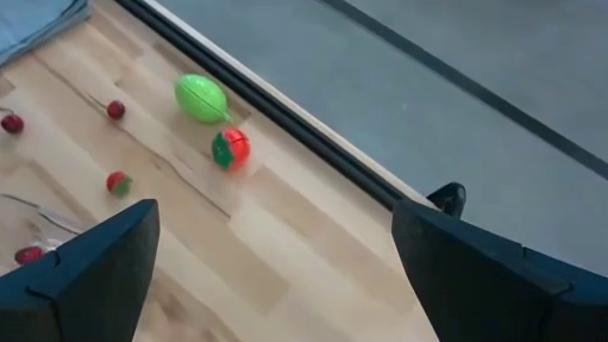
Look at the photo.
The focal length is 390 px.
With the small strawberry near <118, 180> as the goal, is the required motion of the large red fruit near <232, 141> to the left or to the right in the image? Return JSON.

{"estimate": "left"}

Does the green fruit near <200, 97> have a width larger than 10 cm? Return JSON.

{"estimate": false}

Down or up in the picture: which way must the small strawberry near <118, 180> go to end up at the green fruit near <200, 97>? Return JSON.

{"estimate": "up"}

Given a 10 cm finger opening, is the large red fruit near <232, 141> too wide? Return JSON.

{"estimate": false}

